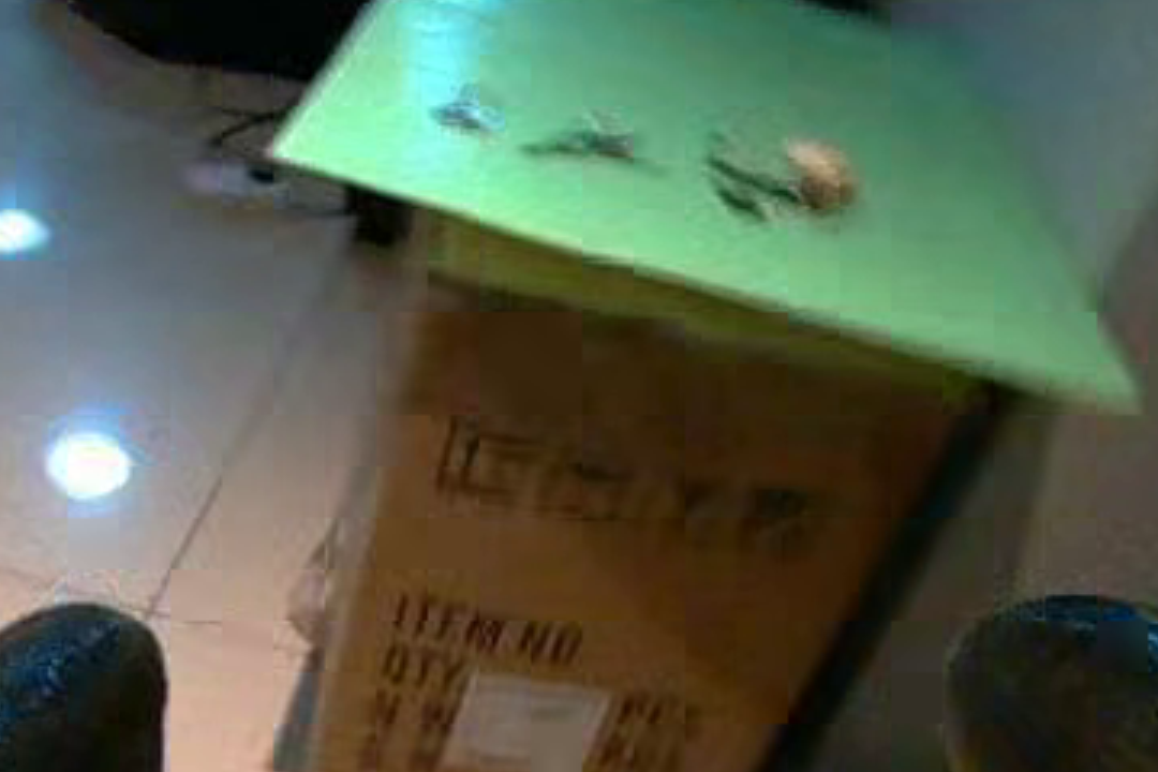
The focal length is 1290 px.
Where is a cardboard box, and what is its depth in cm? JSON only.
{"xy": [619, 529], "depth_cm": 78.7}
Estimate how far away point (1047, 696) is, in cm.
9.0
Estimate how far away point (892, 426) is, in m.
0.750
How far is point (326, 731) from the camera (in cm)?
89.8
